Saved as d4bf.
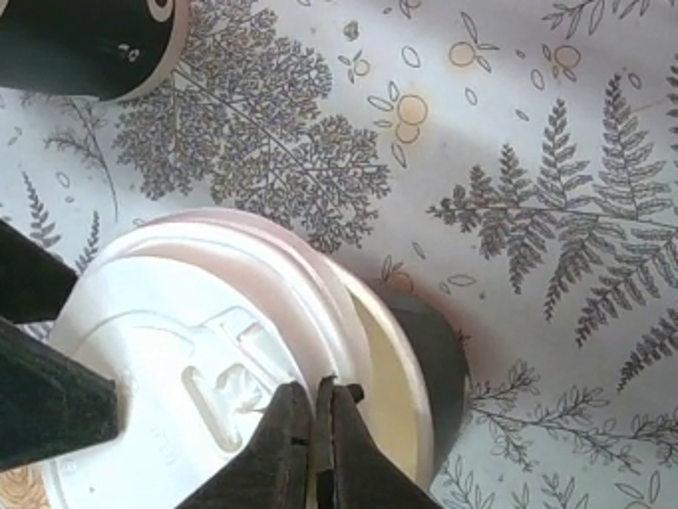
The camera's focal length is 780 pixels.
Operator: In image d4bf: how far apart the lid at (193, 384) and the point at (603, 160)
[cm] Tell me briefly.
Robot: Around 15.0 centimetres, point to point.
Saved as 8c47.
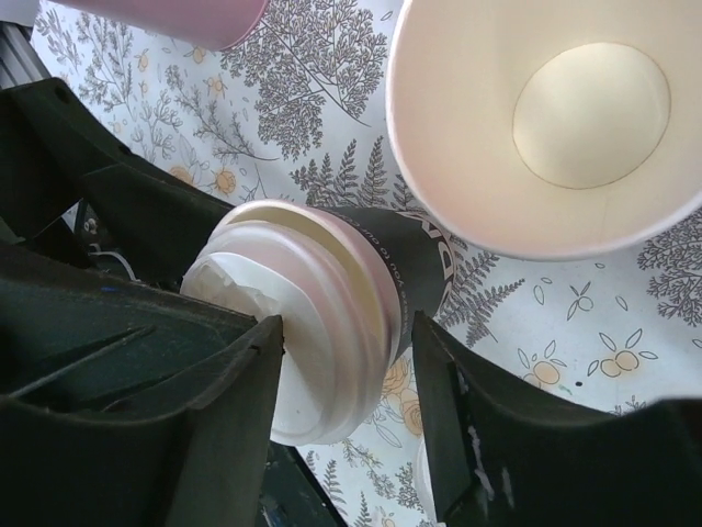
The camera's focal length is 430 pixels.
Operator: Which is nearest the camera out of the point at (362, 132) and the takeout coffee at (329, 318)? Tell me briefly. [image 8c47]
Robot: That's the takeout coffee at (329, 318).
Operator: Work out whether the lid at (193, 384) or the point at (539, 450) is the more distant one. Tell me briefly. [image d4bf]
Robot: The point at (539, 450) is further.
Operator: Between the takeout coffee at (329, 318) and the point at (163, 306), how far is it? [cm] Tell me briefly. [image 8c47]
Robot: About 5.2 centimetres, straight-line.
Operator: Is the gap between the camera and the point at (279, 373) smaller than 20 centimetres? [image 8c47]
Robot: Yes.
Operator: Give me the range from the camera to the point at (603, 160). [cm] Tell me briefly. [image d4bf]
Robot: The camera is 24.4 centimetres from the point at (603, 160).
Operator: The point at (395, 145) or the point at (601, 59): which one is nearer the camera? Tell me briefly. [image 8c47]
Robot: The point at (395, 145), I think.
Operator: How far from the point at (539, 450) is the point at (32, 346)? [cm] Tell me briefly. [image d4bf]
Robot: It comes to 16.4 centimetres.
